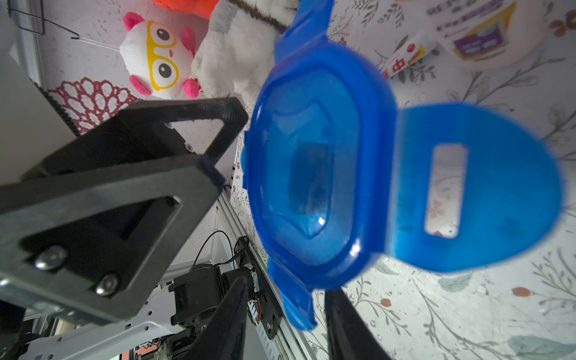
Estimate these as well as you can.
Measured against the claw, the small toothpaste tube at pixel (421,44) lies right.
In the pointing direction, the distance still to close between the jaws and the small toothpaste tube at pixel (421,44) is 12.7 centimetres.
